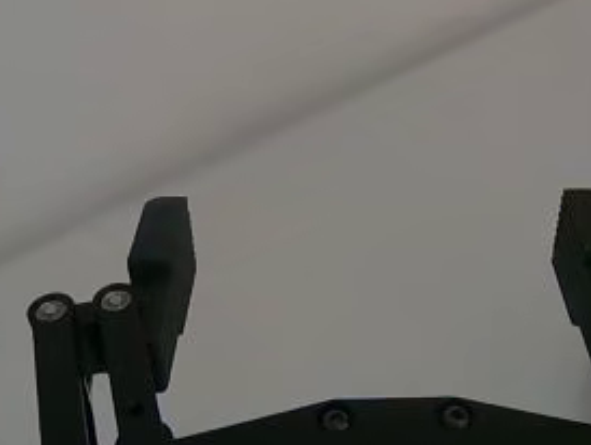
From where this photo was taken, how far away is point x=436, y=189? 12.8 in, roughly.
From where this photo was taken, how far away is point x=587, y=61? 14.8 in, roughly.
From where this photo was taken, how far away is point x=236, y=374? 10.7 in, roughly.
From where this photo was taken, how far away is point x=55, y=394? 4.9 in, roughly.
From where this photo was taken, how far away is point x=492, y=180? 12.7 in, roughly.
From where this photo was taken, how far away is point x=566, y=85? 14.3 in, roughly.
